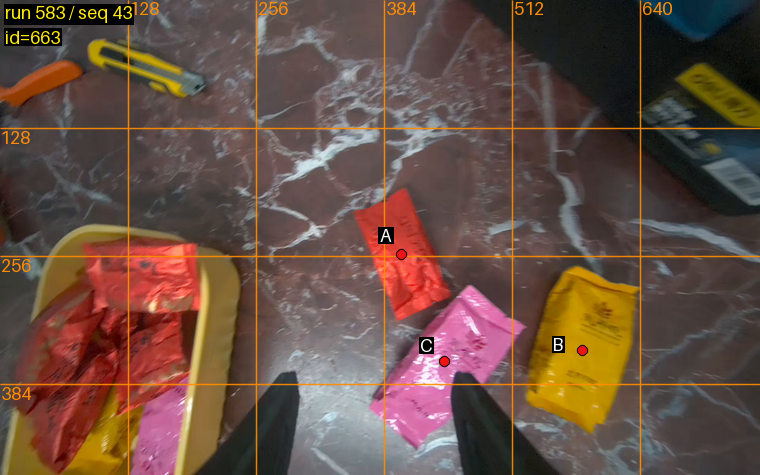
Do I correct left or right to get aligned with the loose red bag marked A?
Right
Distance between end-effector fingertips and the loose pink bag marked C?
13.9 cm
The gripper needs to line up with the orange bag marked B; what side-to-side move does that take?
Right: 16.0 cm
